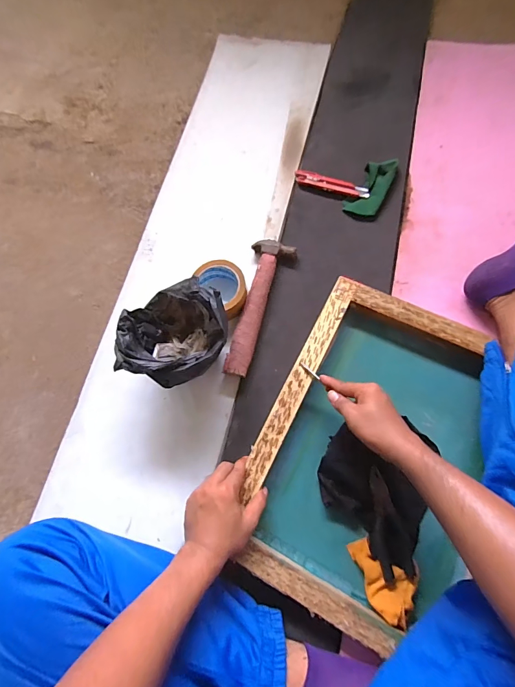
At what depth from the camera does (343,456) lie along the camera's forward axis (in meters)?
0.569

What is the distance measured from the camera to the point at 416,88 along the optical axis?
0.751m

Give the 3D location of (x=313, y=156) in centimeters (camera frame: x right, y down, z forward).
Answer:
(11.2, -37.4, 73.8)

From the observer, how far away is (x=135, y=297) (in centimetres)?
70.5

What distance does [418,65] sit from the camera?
2.503ft

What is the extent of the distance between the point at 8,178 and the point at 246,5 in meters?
0.675

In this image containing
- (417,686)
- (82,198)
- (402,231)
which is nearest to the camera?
(417,686)

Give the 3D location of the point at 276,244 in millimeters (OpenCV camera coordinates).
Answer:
(35, -182, 678)

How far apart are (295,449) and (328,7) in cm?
98.9

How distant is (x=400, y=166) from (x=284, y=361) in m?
0.445

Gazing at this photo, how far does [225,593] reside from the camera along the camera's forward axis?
1.675 feet

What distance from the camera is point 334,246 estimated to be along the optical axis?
2.264ft

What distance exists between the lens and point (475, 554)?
1.193ft

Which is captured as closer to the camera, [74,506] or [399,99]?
[74,506]

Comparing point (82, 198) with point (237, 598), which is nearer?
point (237, 598)

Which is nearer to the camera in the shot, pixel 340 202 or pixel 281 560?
pixel 281 560

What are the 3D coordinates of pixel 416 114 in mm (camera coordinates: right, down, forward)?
(323, -463, 747)

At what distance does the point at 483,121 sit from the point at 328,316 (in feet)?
1.694

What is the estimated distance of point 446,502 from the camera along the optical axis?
0.394 m

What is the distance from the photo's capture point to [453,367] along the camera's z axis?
581 mm

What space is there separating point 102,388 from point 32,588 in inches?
11.85

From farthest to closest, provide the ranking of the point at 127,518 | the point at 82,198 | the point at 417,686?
the point at 82,198 > the point at 127,518 > the point at 417,686

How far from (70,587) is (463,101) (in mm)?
1038
